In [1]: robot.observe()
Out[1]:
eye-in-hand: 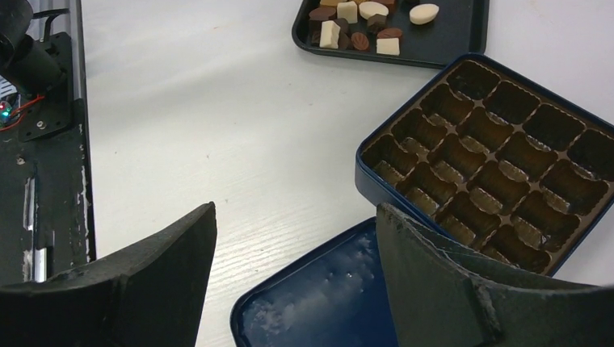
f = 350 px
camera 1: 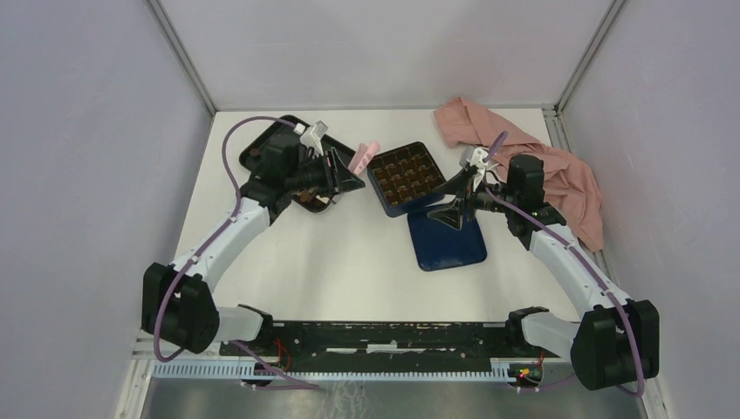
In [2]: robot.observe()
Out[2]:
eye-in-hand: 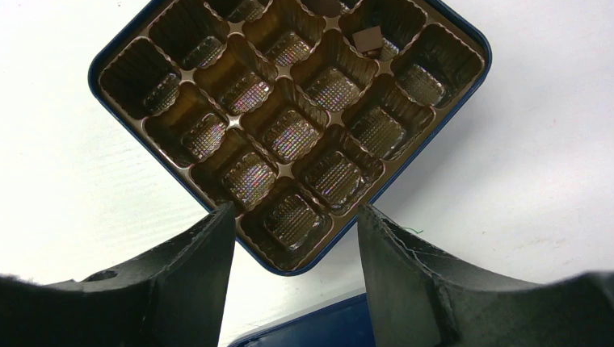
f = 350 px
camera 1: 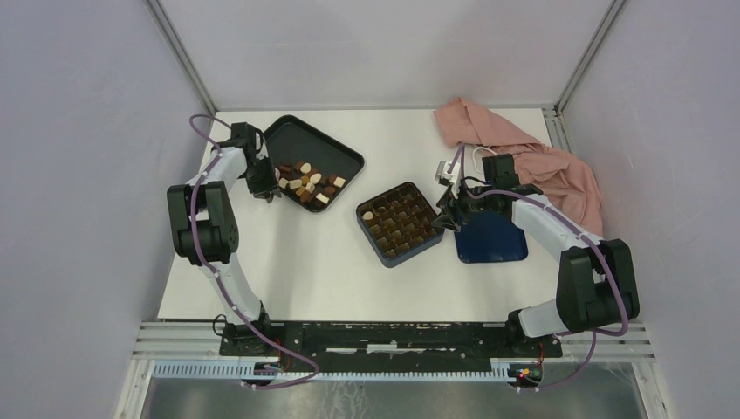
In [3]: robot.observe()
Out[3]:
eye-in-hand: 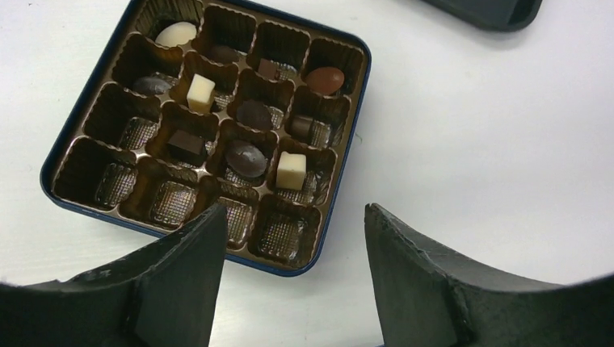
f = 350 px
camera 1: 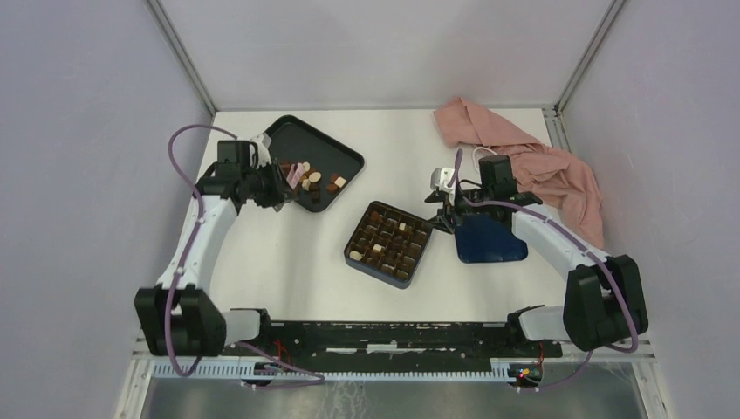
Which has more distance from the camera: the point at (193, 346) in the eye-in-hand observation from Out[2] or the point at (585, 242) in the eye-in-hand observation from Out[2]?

point at (585, 242) in the eye-in-hand observation from Out[2]

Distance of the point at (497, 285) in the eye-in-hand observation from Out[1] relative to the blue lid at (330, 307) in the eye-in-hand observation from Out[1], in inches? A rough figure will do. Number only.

11

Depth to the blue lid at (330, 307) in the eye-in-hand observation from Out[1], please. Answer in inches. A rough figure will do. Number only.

13

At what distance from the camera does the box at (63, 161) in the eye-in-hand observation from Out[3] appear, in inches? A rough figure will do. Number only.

9

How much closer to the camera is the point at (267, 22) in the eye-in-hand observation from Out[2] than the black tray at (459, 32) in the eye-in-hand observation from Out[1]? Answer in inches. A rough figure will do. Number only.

9

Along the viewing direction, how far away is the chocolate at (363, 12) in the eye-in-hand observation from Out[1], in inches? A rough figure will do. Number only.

18

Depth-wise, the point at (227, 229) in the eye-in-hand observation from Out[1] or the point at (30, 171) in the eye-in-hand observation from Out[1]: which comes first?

point at (227, 229) in the eye-in-hand observation from Out[1]

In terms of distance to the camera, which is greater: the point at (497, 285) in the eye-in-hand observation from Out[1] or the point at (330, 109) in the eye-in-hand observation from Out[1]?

point at (330, 109) in the eye-in-hand observation from Out[1]

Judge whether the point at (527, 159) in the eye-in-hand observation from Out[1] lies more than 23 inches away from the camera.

No.

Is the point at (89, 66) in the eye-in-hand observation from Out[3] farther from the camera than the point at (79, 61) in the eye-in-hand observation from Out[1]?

No.

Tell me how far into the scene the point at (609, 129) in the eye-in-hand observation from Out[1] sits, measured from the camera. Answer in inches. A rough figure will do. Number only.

12

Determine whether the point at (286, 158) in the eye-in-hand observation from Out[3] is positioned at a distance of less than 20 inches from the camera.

Yes.

